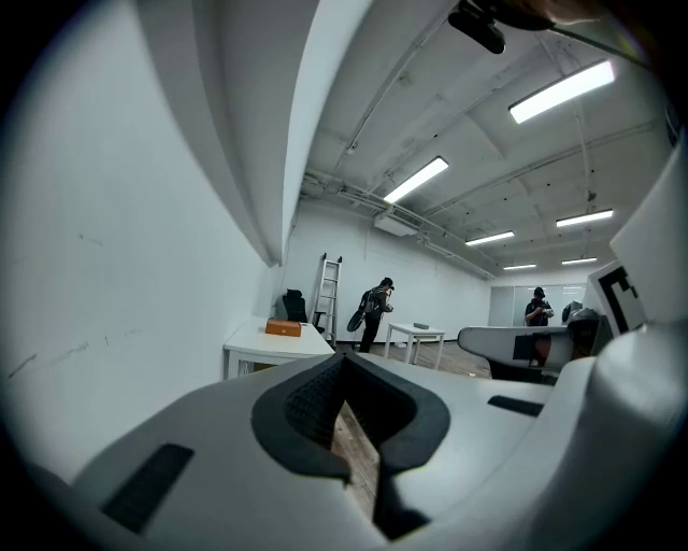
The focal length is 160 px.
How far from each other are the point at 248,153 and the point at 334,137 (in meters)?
2.15

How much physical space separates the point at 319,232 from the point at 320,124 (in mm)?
2222

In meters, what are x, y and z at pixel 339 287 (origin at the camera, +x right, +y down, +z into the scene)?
(-0.133, 0.327, 3.667)

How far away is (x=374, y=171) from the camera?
2612 mm

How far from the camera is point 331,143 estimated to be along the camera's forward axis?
200.3 centimetres

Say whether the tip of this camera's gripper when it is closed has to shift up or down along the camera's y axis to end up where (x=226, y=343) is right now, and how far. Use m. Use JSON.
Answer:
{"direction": "down", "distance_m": 0.313}

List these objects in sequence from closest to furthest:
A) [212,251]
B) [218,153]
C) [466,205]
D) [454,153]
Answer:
[218,153] → [212,251] → [454,153] → [466,205]

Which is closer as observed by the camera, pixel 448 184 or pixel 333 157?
pixel 333 157

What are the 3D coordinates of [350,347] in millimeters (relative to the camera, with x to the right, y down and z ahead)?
(140, 1723, 3597)

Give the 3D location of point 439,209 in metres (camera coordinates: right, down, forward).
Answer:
(2.271, -1.553, 3.446)

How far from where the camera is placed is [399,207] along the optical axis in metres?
3.15

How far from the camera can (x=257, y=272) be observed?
142.9 cm

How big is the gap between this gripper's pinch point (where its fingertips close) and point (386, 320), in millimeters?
4249

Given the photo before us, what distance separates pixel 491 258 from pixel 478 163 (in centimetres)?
502.3

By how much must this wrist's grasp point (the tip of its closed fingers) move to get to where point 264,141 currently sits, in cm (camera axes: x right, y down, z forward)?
(-22.6, -41.3, 23.2)

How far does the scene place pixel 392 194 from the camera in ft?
8.42

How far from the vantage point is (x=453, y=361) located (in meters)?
3.06

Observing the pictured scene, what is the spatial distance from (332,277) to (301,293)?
0.78 metres

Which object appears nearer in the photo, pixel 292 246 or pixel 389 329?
pixel 389 329

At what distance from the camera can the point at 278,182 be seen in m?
0.53

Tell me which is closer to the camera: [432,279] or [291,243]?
[291,243]

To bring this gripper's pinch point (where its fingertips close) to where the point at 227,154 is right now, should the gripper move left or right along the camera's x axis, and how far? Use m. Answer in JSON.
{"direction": "left", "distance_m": 0.340}

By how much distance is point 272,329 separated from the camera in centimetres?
104.0

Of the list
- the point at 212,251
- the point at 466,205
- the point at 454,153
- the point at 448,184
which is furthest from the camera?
the point at 466,205

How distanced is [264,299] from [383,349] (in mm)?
2868

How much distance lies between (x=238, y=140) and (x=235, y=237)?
42.6 cm

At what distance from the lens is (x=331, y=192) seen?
3.25m
